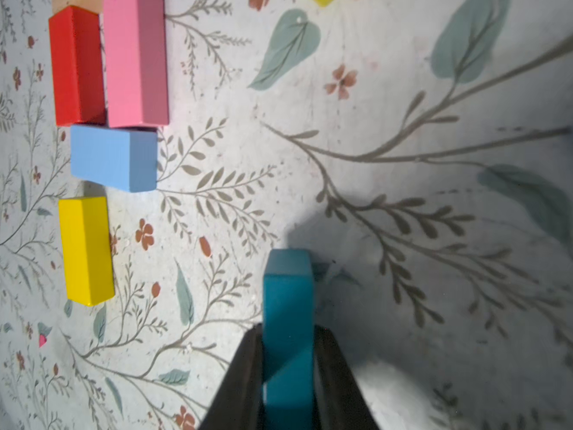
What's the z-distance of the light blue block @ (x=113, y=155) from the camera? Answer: 147 mm
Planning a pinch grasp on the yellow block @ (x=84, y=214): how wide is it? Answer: 30 mm
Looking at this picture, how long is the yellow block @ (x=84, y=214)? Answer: 60 mm
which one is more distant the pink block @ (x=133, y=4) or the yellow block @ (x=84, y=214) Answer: The yellow block
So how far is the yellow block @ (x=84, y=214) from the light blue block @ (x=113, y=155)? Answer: 50 mm
